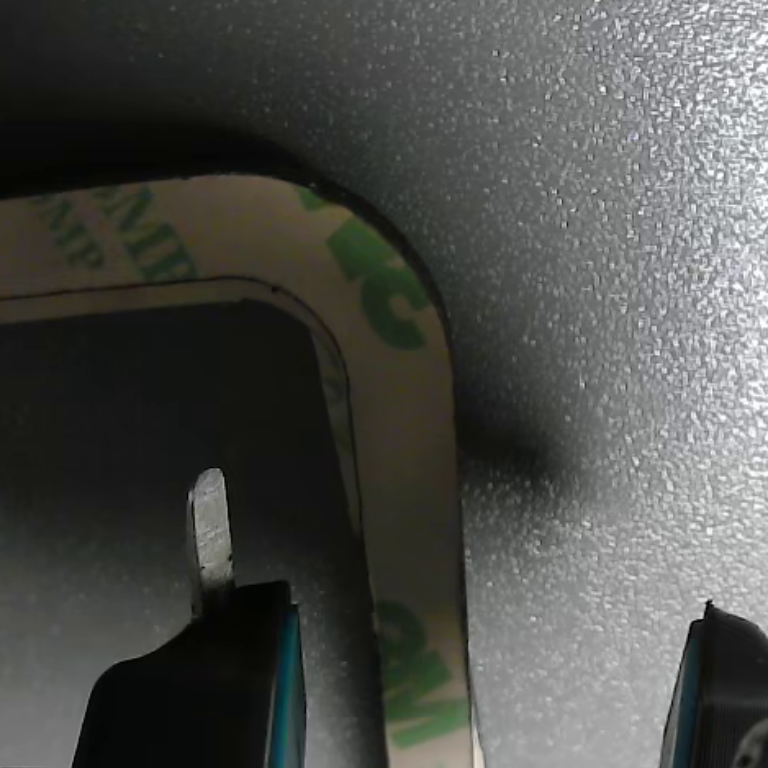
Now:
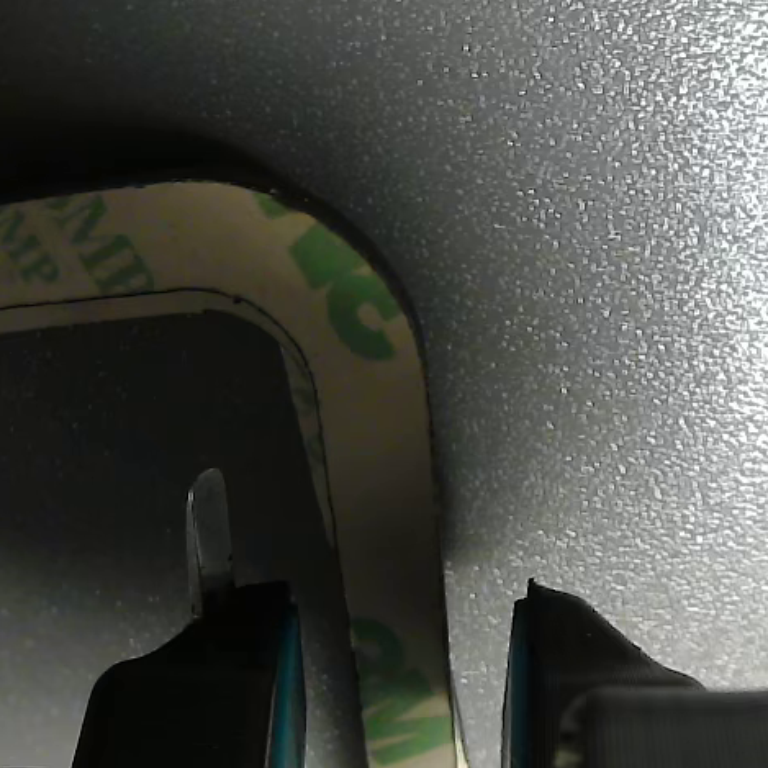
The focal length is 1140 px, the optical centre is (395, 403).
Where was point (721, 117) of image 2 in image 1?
[735, 122]
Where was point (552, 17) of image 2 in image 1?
[577, 25]
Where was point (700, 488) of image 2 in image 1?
[710, 482]
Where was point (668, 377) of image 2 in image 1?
[682, 372]
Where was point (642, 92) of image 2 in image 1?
[661, 98]
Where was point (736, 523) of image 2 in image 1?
[744, 516]
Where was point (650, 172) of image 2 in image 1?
[668, 175]
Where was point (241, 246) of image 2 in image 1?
[281, 237]
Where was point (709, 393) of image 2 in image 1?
[721, 389]
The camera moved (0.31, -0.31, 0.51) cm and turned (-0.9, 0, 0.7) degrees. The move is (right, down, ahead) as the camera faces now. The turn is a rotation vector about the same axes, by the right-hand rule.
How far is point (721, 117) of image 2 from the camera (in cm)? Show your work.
Same point in image 1: (735, 122)
Lens distortion: too large to triangulate
Depth ≈ 11.5 cm
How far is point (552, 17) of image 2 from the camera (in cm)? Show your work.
Same point in image 1: (577, 25)
Lens distortion: too large to triangulate
Depth ≈ 11.0 cm
